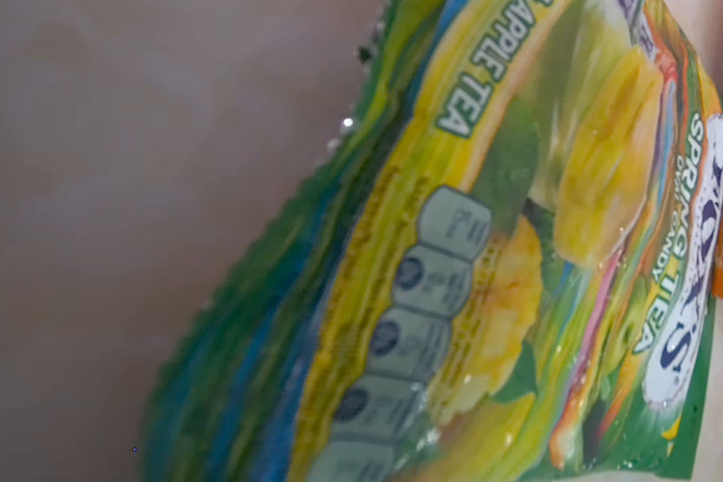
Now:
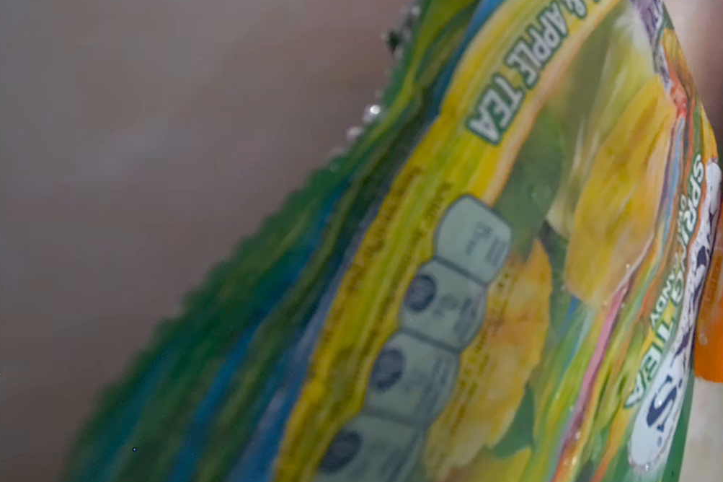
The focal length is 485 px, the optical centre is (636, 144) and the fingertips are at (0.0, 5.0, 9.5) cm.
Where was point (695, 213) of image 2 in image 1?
[695, 170]
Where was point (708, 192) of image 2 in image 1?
[711, 148]
